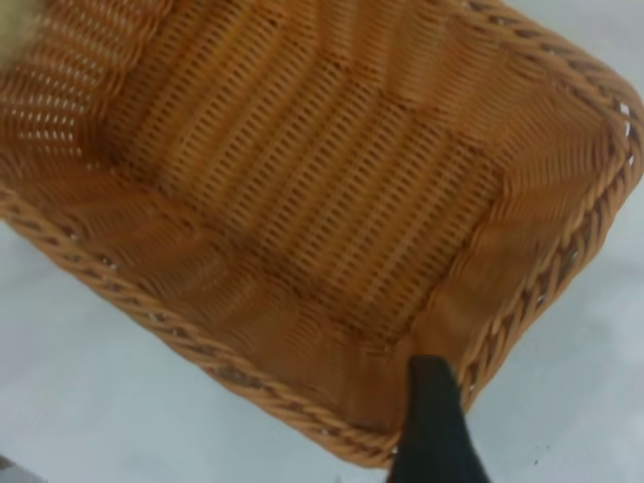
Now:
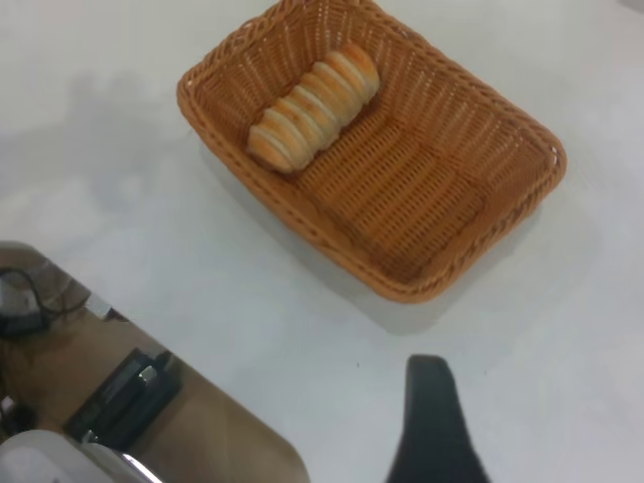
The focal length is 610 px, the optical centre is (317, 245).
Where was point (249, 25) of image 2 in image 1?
out of view
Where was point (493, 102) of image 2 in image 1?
[493, 20]
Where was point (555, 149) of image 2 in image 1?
[627, 107]
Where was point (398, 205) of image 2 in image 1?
[359, 213]
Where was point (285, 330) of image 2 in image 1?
[221, 444]
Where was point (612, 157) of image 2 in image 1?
out of view
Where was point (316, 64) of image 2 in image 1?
out of view
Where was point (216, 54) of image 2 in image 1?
out of view
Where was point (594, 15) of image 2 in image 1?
out of view
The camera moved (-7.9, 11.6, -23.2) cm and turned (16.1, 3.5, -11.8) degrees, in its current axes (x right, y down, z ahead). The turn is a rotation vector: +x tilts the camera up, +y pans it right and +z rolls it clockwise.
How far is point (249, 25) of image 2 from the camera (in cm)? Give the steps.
Same point in image 1: out of view, so can't triangulate
Depth ≈ 54.9 cm
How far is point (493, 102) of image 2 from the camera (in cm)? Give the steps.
Same point in image 1: (493, 20)
Lens distortion: small
Without the rotation = (493, 20) rotated by (-16.1, -3.5, 11.8) degrees = (468, 235)
Parallax in y = 235 - 102 = 133 px
Pixels from centre = 235 - 245 = -10 px
Depth = (focal length × move down - pixels from centre × move ahead) / parallax = (610 × 11.6 - (-10) × (-23.2)) / 133 = (7076 - 232) / 133 = 6844 / 133 = 51.5 cm
